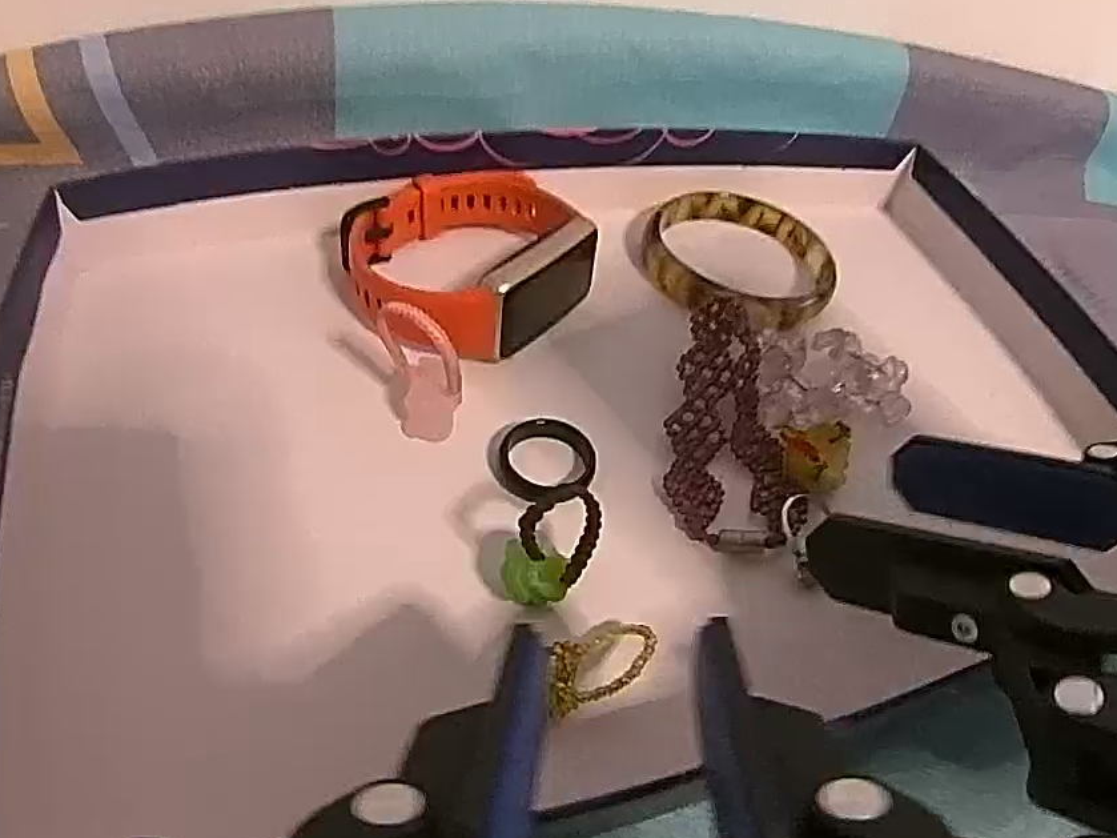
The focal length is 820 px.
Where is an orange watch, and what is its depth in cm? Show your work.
Pixel: (541, 284)
Opposite edges: (342, 265), (593, 265)
Size in pixels = 593 - 342 = 251 px
True size ≈ 6.5 cm
Depth = focal length × true size / size in pixels = 820 × 6.5 / 251 = 21.2 cm
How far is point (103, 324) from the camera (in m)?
0.187
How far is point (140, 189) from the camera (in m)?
0.195
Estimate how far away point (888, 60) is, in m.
0.333
